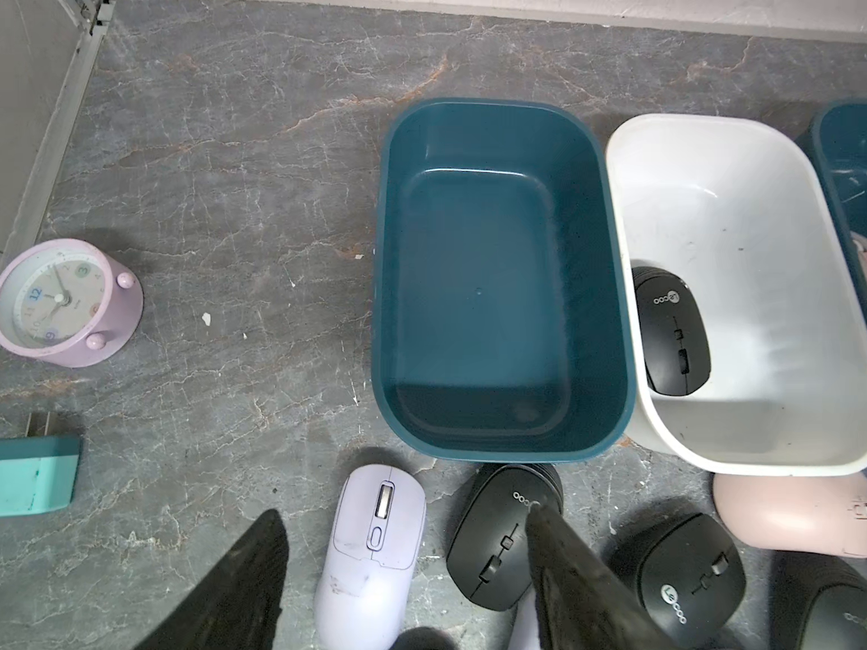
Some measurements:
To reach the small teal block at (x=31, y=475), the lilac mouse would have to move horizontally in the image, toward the left.
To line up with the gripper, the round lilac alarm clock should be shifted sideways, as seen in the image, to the right.
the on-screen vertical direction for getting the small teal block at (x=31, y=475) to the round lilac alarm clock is up
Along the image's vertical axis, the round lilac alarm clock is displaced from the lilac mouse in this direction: up.
